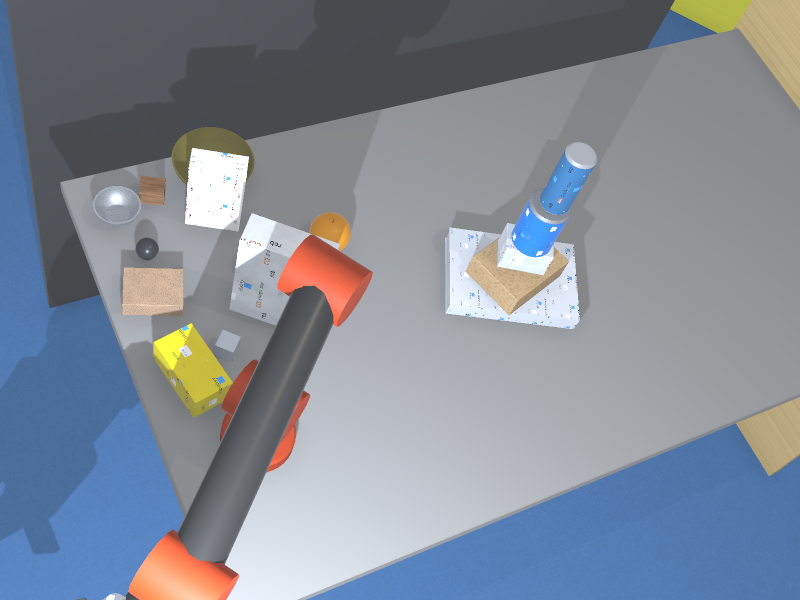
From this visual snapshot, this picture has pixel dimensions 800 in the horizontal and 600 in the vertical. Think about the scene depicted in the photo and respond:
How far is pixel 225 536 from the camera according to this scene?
4.312 feet

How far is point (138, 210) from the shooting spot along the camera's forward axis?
1867mm

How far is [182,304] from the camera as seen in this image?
1790mm

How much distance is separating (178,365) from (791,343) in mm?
1167

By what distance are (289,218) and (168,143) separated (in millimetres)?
488

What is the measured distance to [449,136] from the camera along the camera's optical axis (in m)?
2.149

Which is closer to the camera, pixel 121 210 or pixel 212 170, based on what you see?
pixel 212 170

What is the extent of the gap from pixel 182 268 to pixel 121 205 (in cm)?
16.5

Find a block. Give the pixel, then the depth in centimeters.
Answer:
[152,190], 188.5 centimeters

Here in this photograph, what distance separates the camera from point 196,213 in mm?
1884

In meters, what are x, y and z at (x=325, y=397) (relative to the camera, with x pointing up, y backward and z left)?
(-0.164, -1.796, 0.125)

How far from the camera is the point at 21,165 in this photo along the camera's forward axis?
2.855 m

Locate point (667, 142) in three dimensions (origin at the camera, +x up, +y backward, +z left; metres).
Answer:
(0.335, -2.268, -0.568)

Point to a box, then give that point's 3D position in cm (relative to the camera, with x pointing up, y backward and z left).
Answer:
[215, 189], at (18.9, -182.2, 31.5)

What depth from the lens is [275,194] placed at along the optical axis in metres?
1.987

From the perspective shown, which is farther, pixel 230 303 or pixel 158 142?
pixel 158 142

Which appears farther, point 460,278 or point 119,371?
point 119,371

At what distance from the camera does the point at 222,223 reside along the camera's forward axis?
1.907 m

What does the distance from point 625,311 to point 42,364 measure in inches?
55.69
